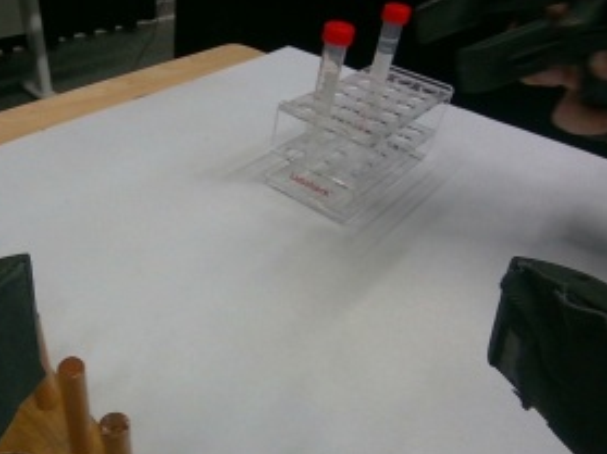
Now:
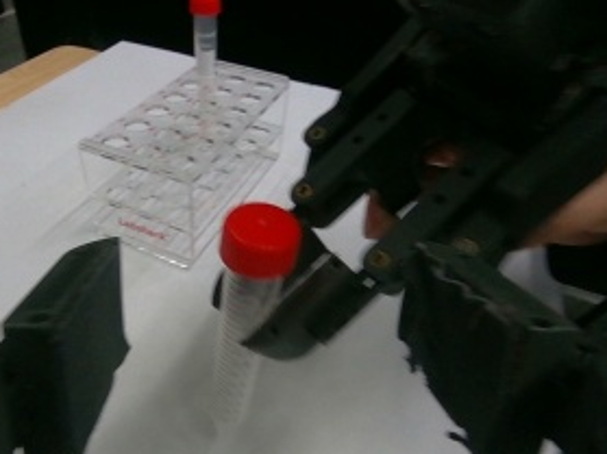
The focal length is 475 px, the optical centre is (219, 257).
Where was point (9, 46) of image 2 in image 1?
[153, 47]
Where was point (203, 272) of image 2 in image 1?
[353, 229]
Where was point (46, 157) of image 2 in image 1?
[225, 122]
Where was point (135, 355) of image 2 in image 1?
[296, 272]
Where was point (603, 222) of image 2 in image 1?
out of view
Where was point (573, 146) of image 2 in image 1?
out of view
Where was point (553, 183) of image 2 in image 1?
out of view
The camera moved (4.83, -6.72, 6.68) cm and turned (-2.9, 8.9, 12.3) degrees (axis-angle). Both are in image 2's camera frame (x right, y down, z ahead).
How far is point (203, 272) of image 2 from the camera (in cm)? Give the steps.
Same point in image 1: (353, 229)
Lens distortion: small
With the camera's turn undone = (353, 229) rotated by (2.9, -8.9, -12.3) degrees = (266, 187)
Shift in y = 187 − 272 = -85 px
Pixels from centre = 187 − 257 = -70 px
Depth = (focal length × move down − pixels from centre × move ahead) / shift = (475 × (-6.72) − (-70) × 6.68) / (-85) = (-3192 − (-467.6)) / (-85) = -2724.4 / (-85) = 32.1 cm
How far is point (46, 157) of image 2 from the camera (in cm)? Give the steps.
Same point in image 1: (225, 122)
Lens distortion: small
With the camera's turn undone = (225, 122) rotated by (2.9, -8.9, -12.3) degrees = (118, 103)
Shift in x = 118 − 46 = 72 px
Pixels from centre = 118 − 219 = -101 px
Depth = (focal length × move right − pixels from centre × move ahead) / shift = (475 × 4.83 − (-101) × 6.68) / 72 = (2294.25 − (-674.68)) / 72 = 2968.93 / 72 = 41.2 cm
